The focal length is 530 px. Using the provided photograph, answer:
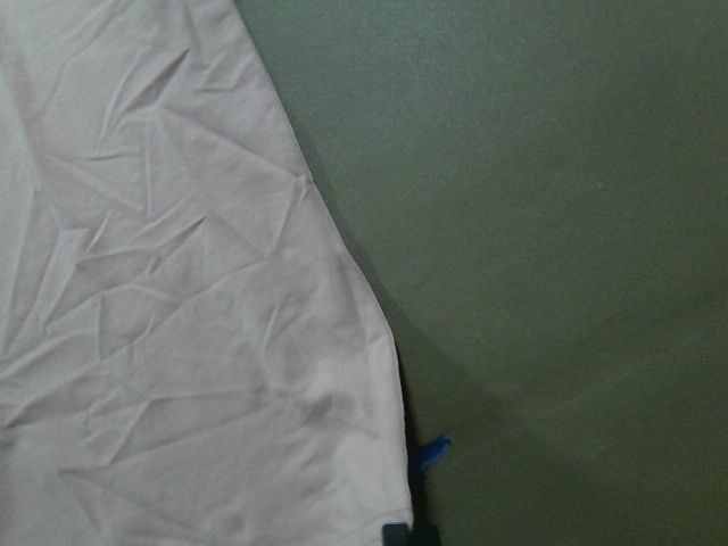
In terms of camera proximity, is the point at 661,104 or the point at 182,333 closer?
the point at 661,104

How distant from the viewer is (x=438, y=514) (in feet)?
0.613

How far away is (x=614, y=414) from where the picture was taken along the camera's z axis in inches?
7.05

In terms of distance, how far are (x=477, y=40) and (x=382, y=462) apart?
6.37 inches

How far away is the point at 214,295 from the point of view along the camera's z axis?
0.212 m

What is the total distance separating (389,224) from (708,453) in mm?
133

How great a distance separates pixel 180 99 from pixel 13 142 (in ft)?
0.274

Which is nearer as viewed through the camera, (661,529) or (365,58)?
(661,529)

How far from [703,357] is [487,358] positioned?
0.071 m

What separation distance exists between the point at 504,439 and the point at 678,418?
0.188 feet

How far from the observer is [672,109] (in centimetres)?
18.6

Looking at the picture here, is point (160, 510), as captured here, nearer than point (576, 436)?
No

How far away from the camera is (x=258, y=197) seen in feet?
0.698

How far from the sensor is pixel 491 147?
0.197 m

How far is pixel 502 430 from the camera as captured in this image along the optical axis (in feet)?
0.609

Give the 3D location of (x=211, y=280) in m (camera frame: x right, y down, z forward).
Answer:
(-0.063, 0.004, 0.213)

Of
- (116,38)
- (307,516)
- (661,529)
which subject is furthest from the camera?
(116,38)

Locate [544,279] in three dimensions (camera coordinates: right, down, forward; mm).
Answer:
(64, 3, 188)

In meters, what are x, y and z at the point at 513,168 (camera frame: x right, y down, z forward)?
(0.055, -0.038, 0.195)

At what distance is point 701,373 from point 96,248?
0.776 feet

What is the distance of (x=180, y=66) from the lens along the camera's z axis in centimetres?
22.6

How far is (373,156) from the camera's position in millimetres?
205

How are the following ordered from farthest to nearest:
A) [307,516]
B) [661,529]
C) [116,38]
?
[116,38] > [307,516] > [661,529]
